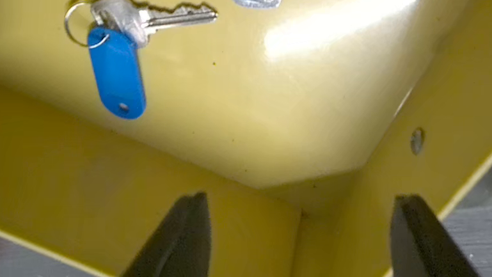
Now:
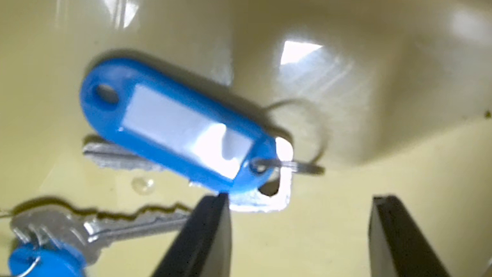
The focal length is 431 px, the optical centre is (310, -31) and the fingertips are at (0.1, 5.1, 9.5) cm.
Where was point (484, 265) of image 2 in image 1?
[420, 71]
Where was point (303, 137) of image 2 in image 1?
out of view
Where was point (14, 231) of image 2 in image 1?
[92, 14]
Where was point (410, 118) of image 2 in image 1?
out of view
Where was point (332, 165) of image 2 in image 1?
out of view
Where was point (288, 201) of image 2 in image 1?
[279, 3]
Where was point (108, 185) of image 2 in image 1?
out of view
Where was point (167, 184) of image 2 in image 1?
out of view
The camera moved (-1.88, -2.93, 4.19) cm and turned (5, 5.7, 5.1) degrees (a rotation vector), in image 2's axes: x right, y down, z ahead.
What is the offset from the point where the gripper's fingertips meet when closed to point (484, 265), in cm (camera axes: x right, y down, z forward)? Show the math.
In image 1: (420, 71)
Lens distortion: small
Without the rotation = (420, 71) rotated by (-5, -5.7, -5.1) degrees = (388, 101)
Shift in y = 101 - 265 = -164 px
Pixels from centre = 101 - (-31) = 132 px
Depth = (focal length × move down - pixels from centre × move ahead) / shift = (431 × (-2.93) - 132 × 4.19) / (-164) = (-1262.83 - 553.08) / (-164) = -1815.91 / (-164) = 11.1 cm
Right of the camera ≈ 4.5 cm
Down from the camera ≈ 7.2 cm
From the fingertips = (right, down, depth) - fingertips = (4.5, 7.2, 11.1) - (0.1, 5.1, 9.5) = (4.4, 2.1, 1.6) cm
Between the fingers? no
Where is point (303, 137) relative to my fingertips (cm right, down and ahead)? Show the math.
In image 1: out of view, so can't triangulate
Depth ≈ 10.5 cm
Right of the camera ≈ -0.2 cm
Down from the camera ≈ 3.8 cm
From the fingertips = (right, down, depth) - fingertips = (-0.2, 3.8, 10.5) - (0.1, 5.1, 9.5) = (-0.3, -1.3, 1.0) cm
Between the fingers? maybe
